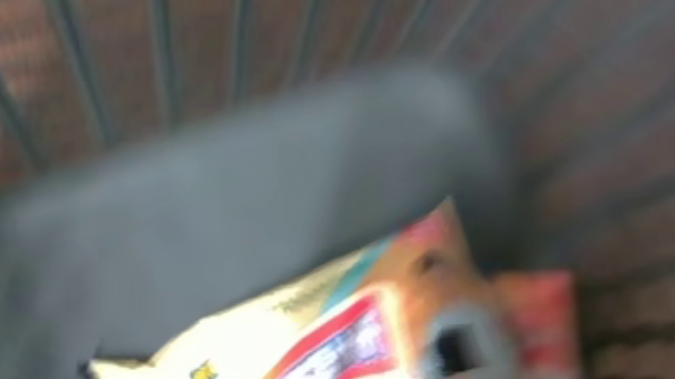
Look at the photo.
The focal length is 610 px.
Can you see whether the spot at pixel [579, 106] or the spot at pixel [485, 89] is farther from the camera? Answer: spot at pixel [485, 89]
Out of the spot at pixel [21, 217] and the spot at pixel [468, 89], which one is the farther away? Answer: spot at pixel [468, 89]
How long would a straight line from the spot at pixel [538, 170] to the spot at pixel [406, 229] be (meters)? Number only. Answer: 0.081
